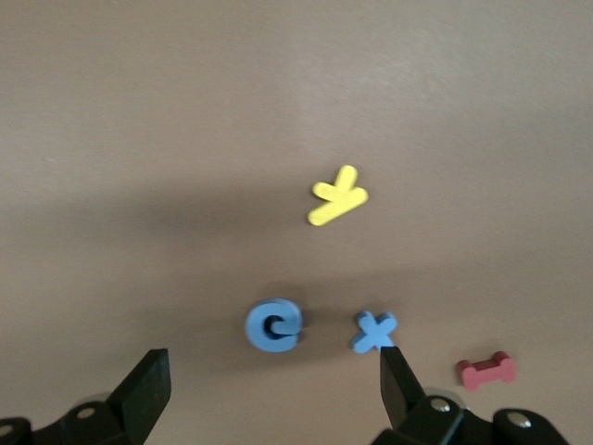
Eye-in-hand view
Is the yellow letter at (337, 195) less than 30cm from the camera?
[A] No
[B] Yes
Answer:
B
Is point (512, 373) less than 30cm from the camera?
[A] Yes
[B] No
Answer:
A
Is the red letter at (486, 370) less than 53cm from the camera?
[A] No
[B] Yes
Answer:
B
Is point (513, 199) less than 10cm from the camera?
[A] Yes
[B] No
Answer:
B
